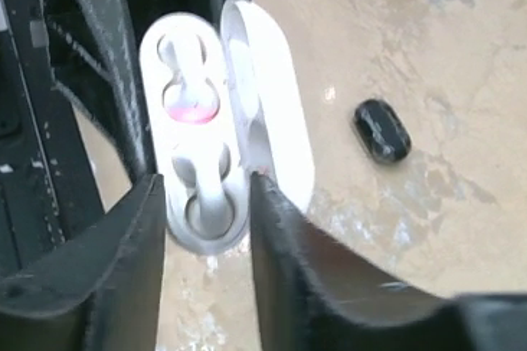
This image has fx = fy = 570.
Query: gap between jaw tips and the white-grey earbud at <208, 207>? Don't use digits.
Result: Seven millimetres.
